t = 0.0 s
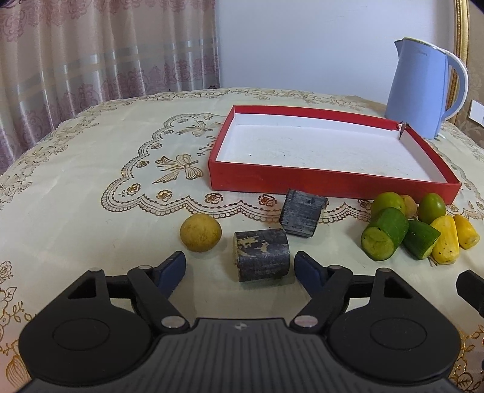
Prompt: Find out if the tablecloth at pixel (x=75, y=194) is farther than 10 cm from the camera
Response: yep

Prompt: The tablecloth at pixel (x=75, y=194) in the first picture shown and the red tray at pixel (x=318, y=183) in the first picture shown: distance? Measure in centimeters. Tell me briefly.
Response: Estimated: 28.8 cm.

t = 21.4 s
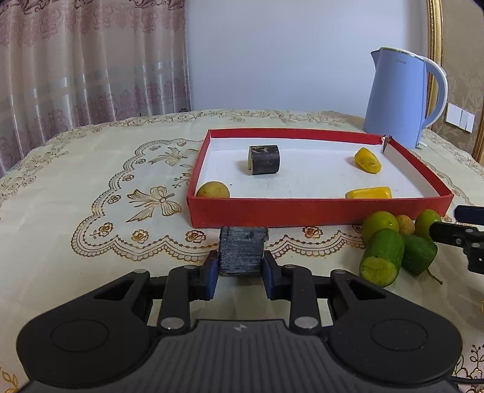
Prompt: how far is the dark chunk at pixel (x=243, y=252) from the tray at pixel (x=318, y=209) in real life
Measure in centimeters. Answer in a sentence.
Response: The distance is about 8.9 cm.

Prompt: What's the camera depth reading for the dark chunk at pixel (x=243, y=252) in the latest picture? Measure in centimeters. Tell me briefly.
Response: About 14.1 cm.

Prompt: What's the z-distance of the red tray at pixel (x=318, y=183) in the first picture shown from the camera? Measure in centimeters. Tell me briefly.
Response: 21.0 cm or so.

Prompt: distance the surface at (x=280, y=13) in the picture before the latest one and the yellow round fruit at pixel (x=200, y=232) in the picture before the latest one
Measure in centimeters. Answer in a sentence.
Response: The distance is about 126.2 cm.

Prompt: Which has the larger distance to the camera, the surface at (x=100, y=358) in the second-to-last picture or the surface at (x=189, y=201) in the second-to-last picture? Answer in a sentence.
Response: The surface at (x=189, y=201) in the second-to-last picture is further.

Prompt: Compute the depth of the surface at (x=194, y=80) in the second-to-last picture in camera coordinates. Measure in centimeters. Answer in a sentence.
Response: Its depth is about 115.5 cm.

